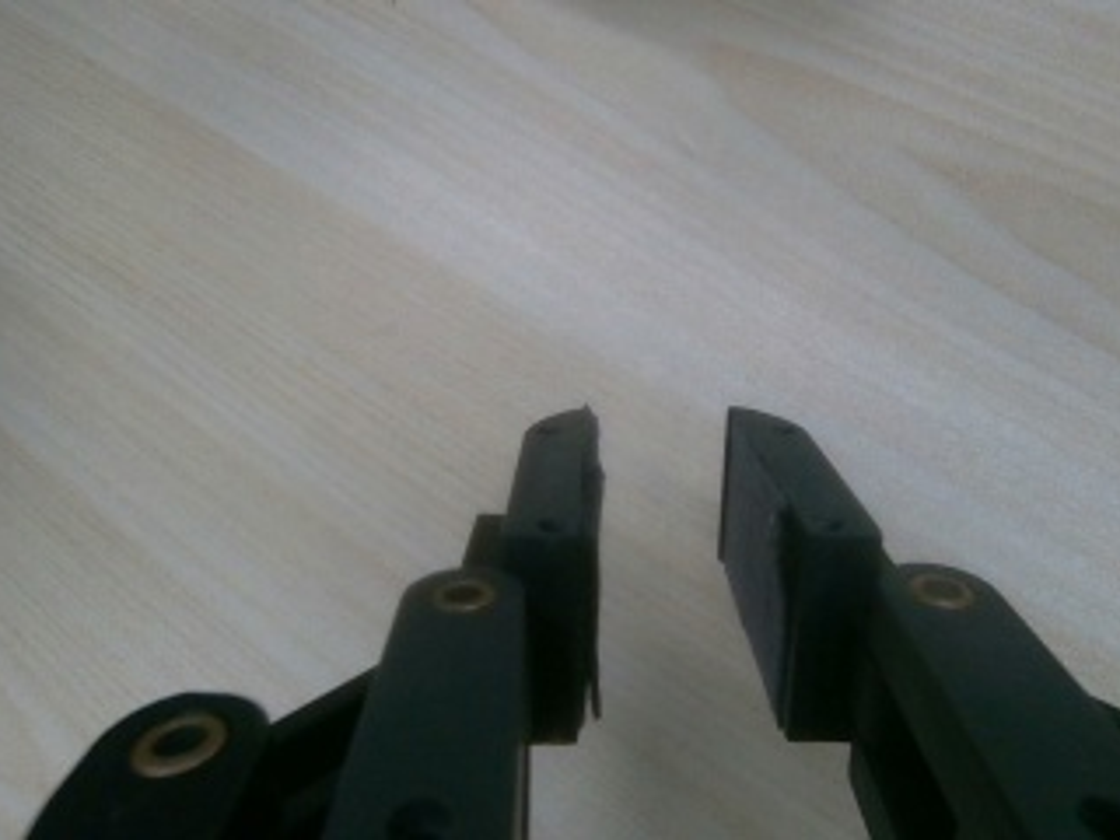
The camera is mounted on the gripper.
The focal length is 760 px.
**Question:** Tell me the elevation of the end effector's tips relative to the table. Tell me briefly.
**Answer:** To bring its tips level with the table, the hand must descend 26 millimeters.

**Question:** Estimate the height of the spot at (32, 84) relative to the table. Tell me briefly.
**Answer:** Measured up from the table, the spot at (32, 84) is at 0 millimeters.

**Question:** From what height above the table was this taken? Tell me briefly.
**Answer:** The lens's height over the table is 138 millimeters.

